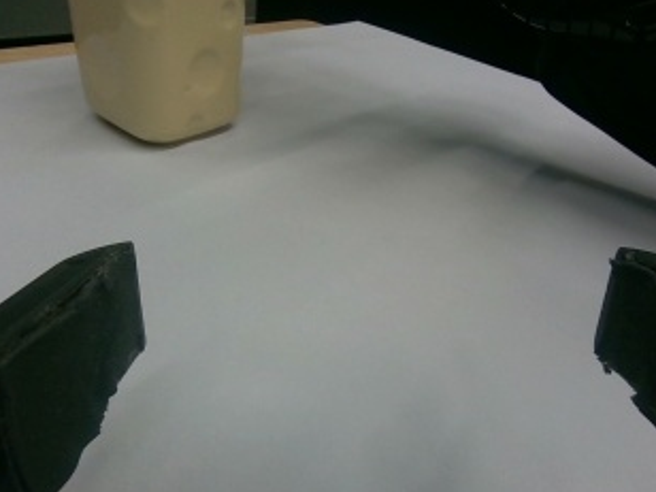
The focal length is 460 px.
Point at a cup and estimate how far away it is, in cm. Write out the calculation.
Location: (162, 62)
Edges: (79, 67), (241, 67)
Apparent span = 241 - 79 = 162 px
True span ≈ 10.0 cm
Distance = focal length · true span / apparent span = 460 · 10.0 / 162 = 28.4 cm
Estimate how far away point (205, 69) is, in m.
0.283
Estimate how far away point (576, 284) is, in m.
0.247
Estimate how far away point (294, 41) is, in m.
0.542
